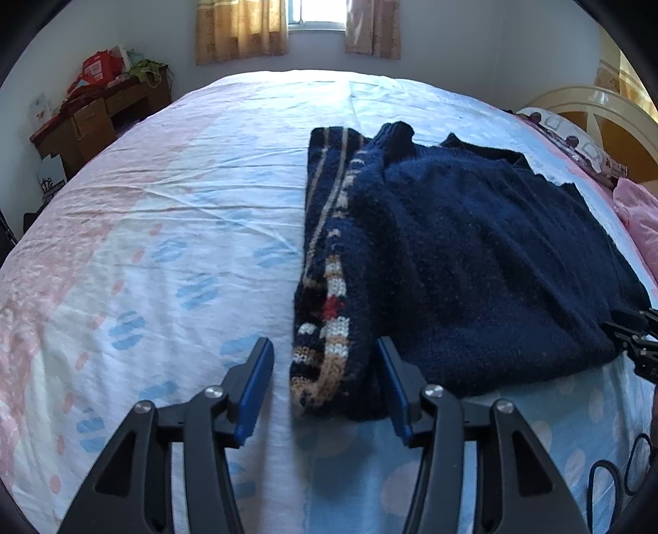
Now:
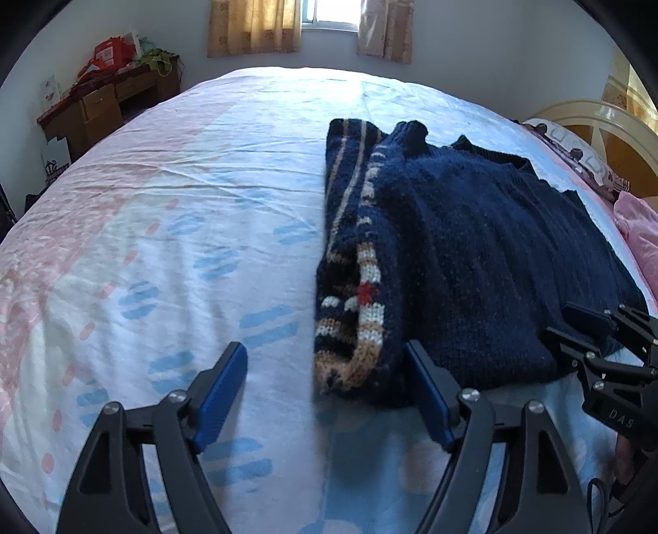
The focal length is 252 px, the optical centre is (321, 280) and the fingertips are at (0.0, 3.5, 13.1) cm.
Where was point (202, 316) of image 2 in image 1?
[185, 345]
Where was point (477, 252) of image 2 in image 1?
[459, 255]
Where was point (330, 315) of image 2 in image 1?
[304, 343]
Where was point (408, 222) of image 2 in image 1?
[383, 229]
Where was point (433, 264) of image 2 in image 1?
[410, 270]
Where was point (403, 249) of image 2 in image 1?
[376, 257]
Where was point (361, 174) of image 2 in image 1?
[340, 185]
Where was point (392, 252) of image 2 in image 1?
[360, 262]
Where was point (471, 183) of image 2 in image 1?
[456, 183]
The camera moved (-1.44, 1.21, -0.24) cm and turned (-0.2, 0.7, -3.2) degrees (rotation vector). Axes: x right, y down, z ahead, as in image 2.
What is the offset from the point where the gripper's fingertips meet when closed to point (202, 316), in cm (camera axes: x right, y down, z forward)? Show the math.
Match in image 1: (185, 345)
Lens distortion: too large to triangulate
Depth by eye ≈ 11.7 cm
Right of the camera ≈ -6.0 cm
Down from the camera ≈ 1.8 cm
From the fingertips = (right, down, depth) - fingertips = (-6.0, 1.8, 11.7) - (0.0, 3.5, 13.1) = (-6.0, -1.7, -1.4) cm
If I closed now, would that point be between the fingertips? no
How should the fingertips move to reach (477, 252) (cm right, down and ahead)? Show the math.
Match in image 1: (459, 255)
Lens distortion: too large to triangulate
Depth by eye ≈ 14.6 cm
Right of the camera ≈ 10.6 cm
Down from the camera ≈ -1.9 cm
From the fingertips = (right, down, depth) - fingertips = (10.6, -1.9, 14.6) - (0.0, 3.5, 13.1) = (10.6, -5.4, 1.5) cm
If I closed now, would that point be between the fingertips? no
